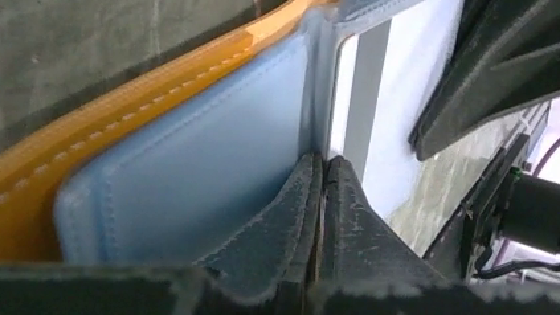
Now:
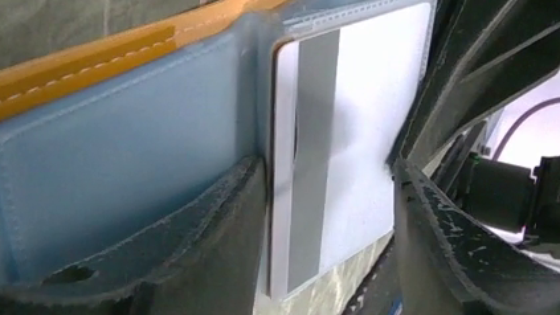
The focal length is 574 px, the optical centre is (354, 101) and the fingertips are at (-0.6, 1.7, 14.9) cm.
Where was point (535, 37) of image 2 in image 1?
out of view
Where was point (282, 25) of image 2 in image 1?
[344, 21]
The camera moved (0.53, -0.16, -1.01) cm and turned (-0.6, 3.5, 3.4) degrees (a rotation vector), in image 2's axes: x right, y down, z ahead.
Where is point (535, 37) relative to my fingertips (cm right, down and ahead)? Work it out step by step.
In image 1: out of view, so can't triangulate
Depth ≈ 18.9 cm
Right of the camera = (x − centre x) × depth / focal length = (535 − 354) × 18.9 / 574 = 6.0 cm
Down from the camera = (y − centre y) × depth / focal length = (37 − 101) × 18.9 / 574 = -2.1 cm
Offset = (right, down, depth) − fingertips = (6.0, -2.1, 18.9) − (-0.6, 1.7, 14.9) = (6.6, -3.8, 4.0) cm
Would the fingertips close on that exact spot? no
